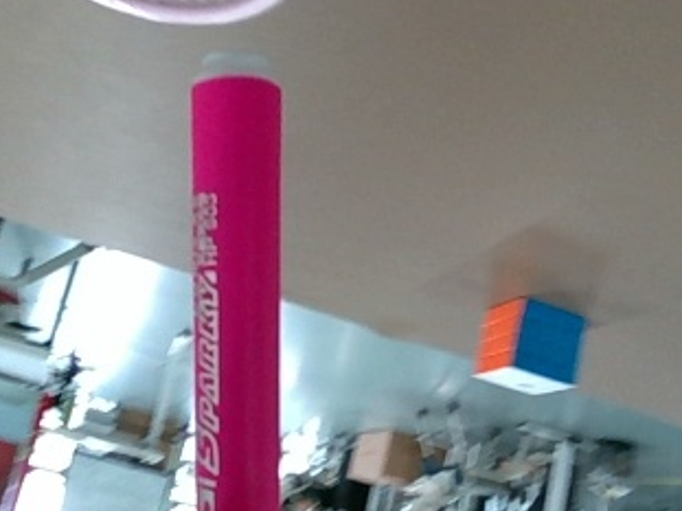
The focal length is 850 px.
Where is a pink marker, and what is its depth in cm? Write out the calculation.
Position in the image: (235, 104)
Opposite edges: (196, 436), (277, 436)
Size in the image = 277 − 196 = 81 px
Physical size ≈ 1.3 cm
Distance = focal length × physical size ÷ size in the image = 850 × 1.3 ÷ 81 = 13.6 cm
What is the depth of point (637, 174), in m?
0.440
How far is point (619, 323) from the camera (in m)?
0.674
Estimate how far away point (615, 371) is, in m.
0.814
